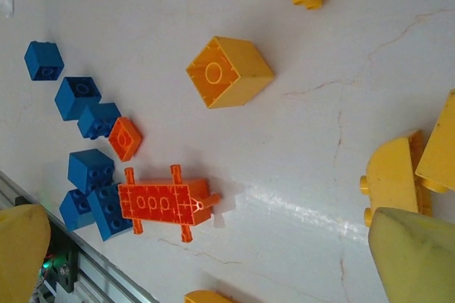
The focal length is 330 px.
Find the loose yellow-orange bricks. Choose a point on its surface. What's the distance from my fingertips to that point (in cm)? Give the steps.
Where the fingertips would meet: pixel (209, 222), depth ≈ 9.4 cm
Loose yellow-orange bricks: pixel (393, 176), depth ≈ 14.3 cm
Forward = object depth - fingertip depth = 14.3 - 9.4 = 4.9 cm
Right of the fingertips ≈ 8.2 cm
Down from the fingertips ≈ -0.2 cm
Total distance = √(forward² + right² + down²) = √(4.9² + 8.2² + (-0.2)²) = 9.6 cm
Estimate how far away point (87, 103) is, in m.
0.35
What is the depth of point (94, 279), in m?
0.40
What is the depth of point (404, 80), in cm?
16.5
